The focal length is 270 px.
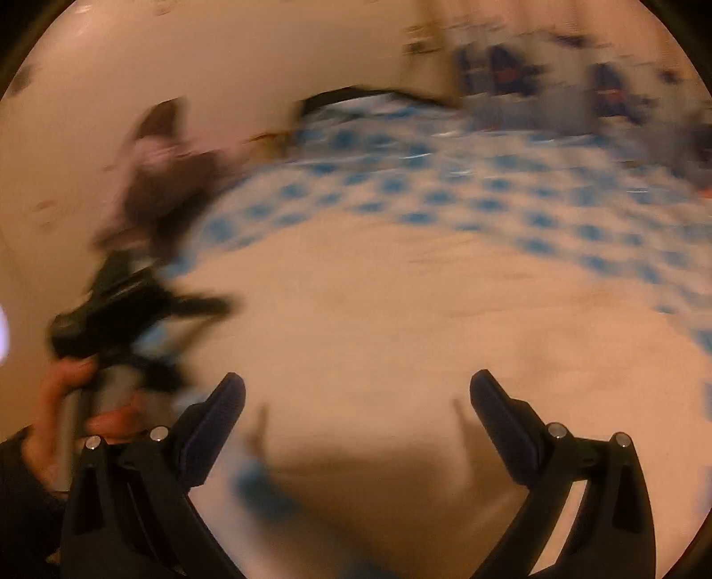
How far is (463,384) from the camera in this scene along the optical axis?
221 millimetres

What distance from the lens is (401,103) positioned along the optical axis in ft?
2.161

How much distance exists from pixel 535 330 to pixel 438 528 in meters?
0.218

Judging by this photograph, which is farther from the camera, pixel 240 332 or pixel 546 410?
pixel 240 332

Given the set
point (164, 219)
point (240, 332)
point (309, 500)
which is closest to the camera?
point (309, 500)

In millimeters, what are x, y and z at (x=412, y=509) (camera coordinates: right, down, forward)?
(41, 152, 152)

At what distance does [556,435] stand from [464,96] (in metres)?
1.032

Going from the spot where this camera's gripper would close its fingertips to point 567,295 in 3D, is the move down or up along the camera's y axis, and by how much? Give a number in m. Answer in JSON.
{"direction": "up", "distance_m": 0.040}

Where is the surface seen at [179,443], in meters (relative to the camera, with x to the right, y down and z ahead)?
(-0.054, 0.045, 0.063)

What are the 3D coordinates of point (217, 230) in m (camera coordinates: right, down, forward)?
(-0.290, -0.141, 0.515)

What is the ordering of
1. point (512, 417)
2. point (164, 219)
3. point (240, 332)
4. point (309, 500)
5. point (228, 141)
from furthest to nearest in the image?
point (228, 141) > point (164, 219) > point (240, 332) > point (309, 500) > point (512, 417)

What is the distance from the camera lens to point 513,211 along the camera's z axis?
45.8cm

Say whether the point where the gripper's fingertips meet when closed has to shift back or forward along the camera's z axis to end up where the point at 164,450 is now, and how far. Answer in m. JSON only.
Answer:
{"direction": "back", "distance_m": 0.072}

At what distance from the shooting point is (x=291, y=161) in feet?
2.282

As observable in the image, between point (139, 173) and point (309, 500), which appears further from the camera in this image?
point (139, 173)

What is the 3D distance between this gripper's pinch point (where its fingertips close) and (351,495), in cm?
11.8

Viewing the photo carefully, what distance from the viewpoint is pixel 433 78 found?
2.769ft

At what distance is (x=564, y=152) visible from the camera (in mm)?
448

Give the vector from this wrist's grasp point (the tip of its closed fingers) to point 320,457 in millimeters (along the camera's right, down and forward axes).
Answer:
(-29, 90, 62)

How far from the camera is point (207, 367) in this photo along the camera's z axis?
0.897 ft

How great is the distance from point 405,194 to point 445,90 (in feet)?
2.357

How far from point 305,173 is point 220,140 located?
0.372 m

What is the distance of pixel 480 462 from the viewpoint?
16.7cm

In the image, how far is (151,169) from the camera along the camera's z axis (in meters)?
0.400

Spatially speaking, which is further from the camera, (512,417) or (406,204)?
(406,204)

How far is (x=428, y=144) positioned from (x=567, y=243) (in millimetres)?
428

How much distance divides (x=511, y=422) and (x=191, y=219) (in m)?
0.608
